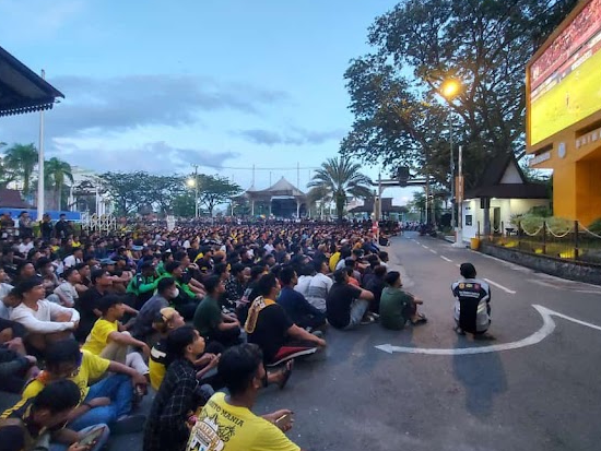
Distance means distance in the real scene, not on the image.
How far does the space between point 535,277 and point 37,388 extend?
43.1 ft

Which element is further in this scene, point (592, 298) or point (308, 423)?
point (592, 298)

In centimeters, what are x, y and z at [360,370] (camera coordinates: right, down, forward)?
(73, 179, 520)

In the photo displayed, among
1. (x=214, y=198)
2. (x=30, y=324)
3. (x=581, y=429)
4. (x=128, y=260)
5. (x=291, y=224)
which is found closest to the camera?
(x=581, y=429)

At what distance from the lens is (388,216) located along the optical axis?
5958 cm

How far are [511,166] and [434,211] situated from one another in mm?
19462

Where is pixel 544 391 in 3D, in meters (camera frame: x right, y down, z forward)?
(2.57, 1.75, 4.46)

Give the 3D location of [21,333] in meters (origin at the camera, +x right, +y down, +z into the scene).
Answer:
(-3.10, 1.20, 4.68)

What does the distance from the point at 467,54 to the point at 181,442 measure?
3232 centimetres

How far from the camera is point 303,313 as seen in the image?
6.09 metres

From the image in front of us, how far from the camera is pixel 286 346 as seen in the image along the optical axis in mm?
4897

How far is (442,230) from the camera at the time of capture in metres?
38.4

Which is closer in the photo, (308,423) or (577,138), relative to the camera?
(308,423)

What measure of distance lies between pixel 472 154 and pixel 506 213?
20.0 ft

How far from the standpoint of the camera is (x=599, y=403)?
416 cm

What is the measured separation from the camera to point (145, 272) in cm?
747

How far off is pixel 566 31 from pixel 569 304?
46.1 feet

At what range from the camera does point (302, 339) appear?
197 inches

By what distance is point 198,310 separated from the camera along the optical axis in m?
5.22

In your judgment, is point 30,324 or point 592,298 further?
point 592,298

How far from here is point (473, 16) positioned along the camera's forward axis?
27755 mm

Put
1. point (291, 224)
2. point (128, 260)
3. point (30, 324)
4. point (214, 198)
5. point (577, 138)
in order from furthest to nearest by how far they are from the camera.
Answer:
1. point (214, 198)
2. point (291, 224)
3. point (577, 138)
4. point (128, 260)
5. point (30, 324)

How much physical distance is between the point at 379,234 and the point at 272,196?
35.5 meters
